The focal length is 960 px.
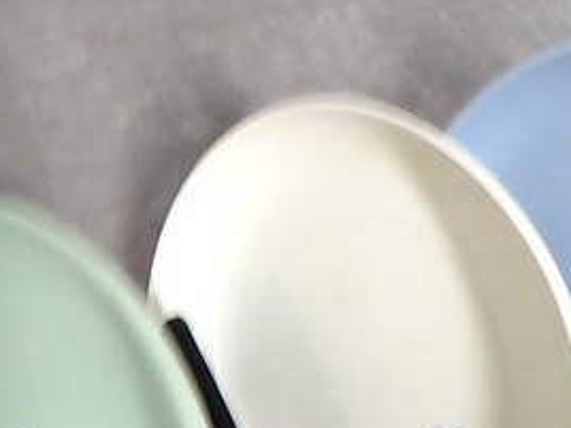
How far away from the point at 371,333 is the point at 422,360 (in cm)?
2.5

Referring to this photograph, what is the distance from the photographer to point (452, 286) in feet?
1.091

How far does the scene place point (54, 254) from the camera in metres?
0.275

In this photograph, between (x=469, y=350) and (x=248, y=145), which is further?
(x=248, y=145)

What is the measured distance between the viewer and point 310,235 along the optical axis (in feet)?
1.231

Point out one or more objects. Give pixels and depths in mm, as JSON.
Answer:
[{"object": "cream-white plate", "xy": [386, 354], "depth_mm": 358}]

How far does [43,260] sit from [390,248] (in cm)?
13.0

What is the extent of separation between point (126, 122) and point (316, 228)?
171 mm

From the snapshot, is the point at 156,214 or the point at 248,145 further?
the point at 156,214

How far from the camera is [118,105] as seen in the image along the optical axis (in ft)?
1.666

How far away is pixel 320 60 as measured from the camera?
56.3 cm

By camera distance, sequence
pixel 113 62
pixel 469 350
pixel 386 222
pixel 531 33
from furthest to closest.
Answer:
pixel 531 33, pixel 113 62, pixel 386 222, pixel 469 350

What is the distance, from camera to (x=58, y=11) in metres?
0.525

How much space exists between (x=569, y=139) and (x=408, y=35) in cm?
17.5

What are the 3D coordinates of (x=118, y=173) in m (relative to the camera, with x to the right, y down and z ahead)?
(-0.085, -0.021, 0.488)

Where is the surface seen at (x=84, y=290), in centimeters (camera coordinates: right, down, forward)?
(-5.8, 2.2, 27.3)

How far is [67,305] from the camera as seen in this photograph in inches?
11.32

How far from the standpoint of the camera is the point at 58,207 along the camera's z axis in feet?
1.537
